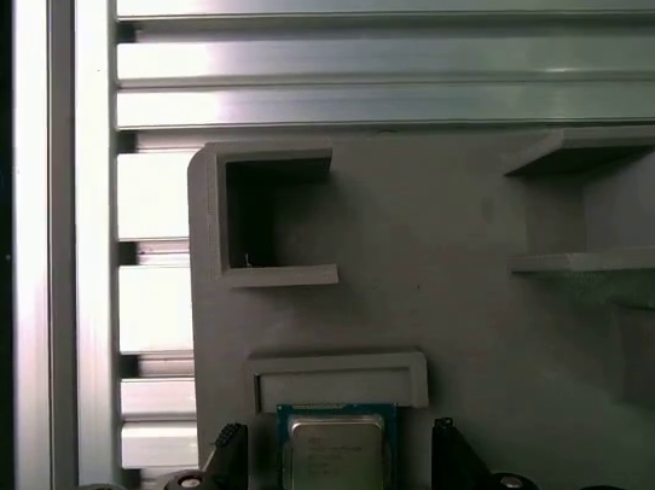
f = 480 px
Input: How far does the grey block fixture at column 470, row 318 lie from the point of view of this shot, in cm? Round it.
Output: about 16 cm
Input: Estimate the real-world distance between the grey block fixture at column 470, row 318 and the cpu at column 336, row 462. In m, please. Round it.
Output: about 0.06 m
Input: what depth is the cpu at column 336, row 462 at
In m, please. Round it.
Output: about 0.15 m
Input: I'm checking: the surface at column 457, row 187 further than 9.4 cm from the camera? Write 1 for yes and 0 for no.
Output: 1
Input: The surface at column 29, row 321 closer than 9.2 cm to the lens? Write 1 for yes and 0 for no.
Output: 0
